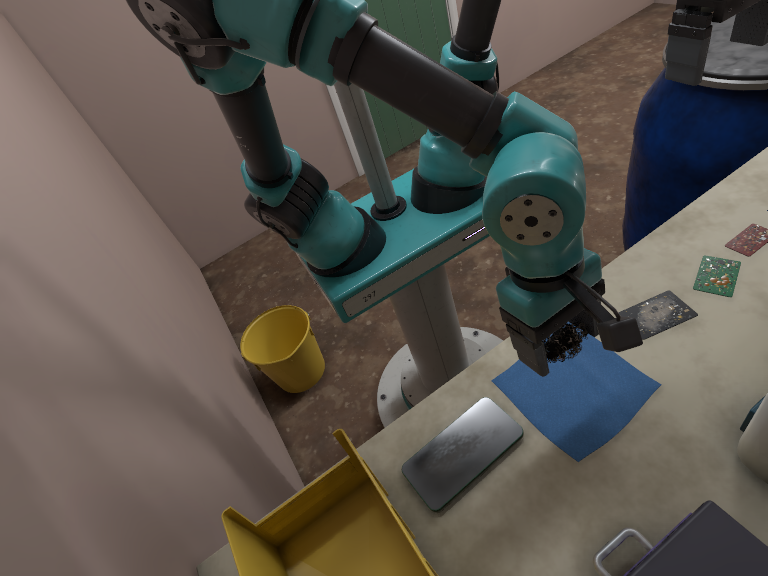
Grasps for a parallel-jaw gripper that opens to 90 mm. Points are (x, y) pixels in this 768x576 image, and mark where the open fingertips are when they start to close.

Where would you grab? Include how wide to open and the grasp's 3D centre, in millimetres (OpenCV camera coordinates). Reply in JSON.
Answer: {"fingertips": [[439, 427], [488, 480]], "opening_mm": 90, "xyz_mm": [98, 206, 574]}

